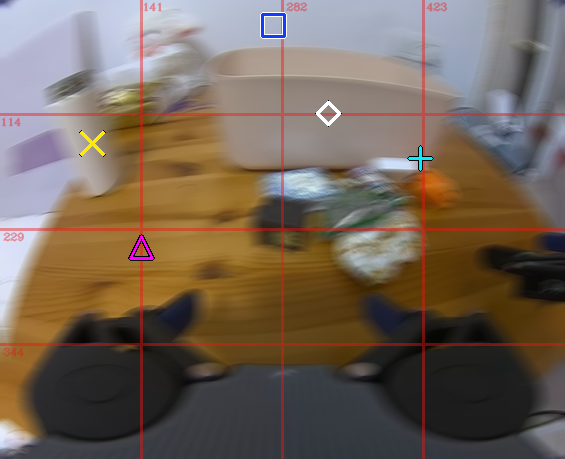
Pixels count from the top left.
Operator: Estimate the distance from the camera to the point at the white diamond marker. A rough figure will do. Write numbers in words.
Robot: Twenty-four centimetres
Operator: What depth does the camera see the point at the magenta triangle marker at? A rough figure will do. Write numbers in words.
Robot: Twenty-three centimetres
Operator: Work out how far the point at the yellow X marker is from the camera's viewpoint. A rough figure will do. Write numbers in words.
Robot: Twenty-three centimetres
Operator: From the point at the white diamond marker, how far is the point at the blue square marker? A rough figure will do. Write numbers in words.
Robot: Forty-six centimetres
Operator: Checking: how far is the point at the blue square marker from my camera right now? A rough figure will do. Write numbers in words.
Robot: Forty-nine centimetres
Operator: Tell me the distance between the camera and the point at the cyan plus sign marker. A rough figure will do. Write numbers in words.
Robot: Twenty-nine centimetres
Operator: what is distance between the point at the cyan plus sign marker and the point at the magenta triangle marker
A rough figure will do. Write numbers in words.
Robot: Thirty-three centimetres
